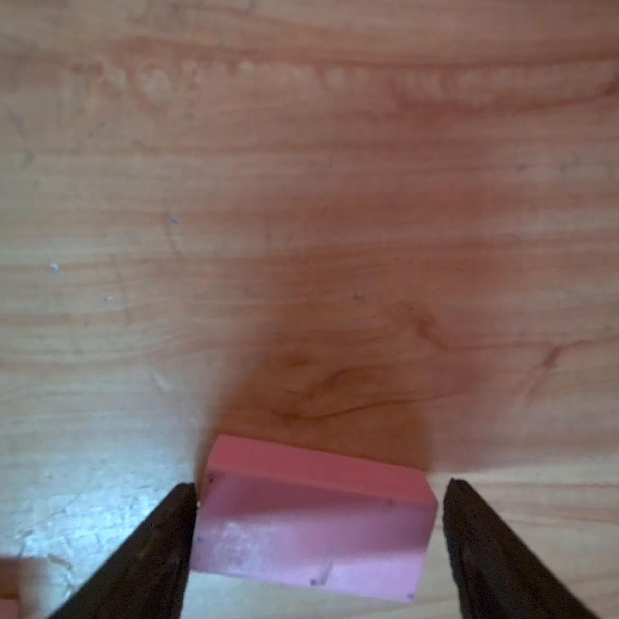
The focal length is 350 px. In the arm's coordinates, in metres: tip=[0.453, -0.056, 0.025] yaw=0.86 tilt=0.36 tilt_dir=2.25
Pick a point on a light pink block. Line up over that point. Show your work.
Light pink block: at (309, 537)
Where the gripper would land: (325, 504)
Gap right in the image ≈ -0.005 m
Gap up in the image ≈ -0.003 m
Image right, in the arm's axes = (cos(yaw), sin(yaw)) = (cos(0.86), sin(0.86)) = (0.652, 0.758)
Image up, in the arm's axes = (-sin(yaw), cos(yaw)) = (-0.758, 0.652)
Move = gap right × image right + gap up × image up = -0.005 × (0.652, 0.758) + (-0.003) × (-0.758, 0.652) = (-0.001, -0.006) m
Goal = tip + move = (0.453, -0.056) + (-0.001, -0.006) = (0.452, -0.062) m
Length of the move = √((-0.001)² + (-0.006)²) = 0.006 m
Lined up before moving (within 0.02 m)? 0.006 < 0.02, so yes
